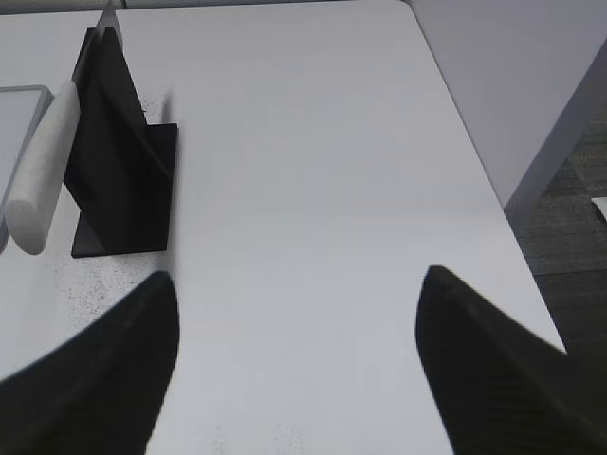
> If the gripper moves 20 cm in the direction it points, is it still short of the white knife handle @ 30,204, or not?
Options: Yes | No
No
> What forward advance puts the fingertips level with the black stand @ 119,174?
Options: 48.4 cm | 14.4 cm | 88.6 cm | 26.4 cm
26.4 cm
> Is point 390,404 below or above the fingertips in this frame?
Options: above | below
below
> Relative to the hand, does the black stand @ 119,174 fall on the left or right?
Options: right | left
left
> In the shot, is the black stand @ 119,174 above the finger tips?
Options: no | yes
yes
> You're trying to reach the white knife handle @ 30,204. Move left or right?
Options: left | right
left
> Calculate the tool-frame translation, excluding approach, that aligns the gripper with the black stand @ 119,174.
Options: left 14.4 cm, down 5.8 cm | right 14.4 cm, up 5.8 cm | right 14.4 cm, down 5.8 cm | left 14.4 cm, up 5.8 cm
left 14.4 cm, down 5.8 cm
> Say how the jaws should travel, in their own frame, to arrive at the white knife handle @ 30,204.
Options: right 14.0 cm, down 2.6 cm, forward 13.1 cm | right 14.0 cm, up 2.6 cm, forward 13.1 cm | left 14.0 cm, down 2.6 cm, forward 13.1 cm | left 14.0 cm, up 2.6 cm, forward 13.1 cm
left 14.0 cm, down 2.6 cm, forward 13.1 cm
